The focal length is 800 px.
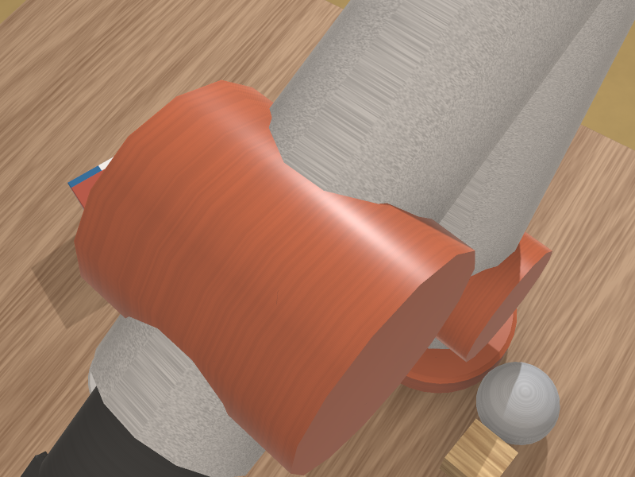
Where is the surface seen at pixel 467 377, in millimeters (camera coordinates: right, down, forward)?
(126, 116, 666)

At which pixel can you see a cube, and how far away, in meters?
(478, 454), 0.628 meters

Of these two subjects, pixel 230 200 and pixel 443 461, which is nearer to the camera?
pixel 230 200

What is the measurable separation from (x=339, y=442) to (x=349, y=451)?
14.67 inches

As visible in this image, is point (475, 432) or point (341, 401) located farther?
point (475, 432)

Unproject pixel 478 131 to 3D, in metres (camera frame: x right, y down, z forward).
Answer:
(0.058, -0.039, 0.288)

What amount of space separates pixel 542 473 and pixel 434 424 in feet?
0.313

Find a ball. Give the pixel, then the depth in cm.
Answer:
[518,403], 62.1 cm

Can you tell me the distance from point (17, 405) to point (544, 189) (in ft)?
1.596

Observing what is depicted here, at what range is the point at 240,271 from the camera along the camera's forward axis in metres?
0.261

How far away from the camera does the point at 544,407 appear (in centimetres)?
62.3

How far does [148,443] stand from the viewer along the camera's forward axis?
0.945 ft

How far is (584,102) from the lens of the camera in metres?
0.436

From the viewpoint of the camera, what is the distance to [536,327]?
71.8 cm

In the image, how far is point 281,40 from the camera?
883mm

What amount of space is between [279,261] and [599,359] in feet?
1.724

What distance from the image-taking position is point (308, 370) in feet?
0.818

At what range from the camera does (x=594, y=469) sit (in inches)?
25.95
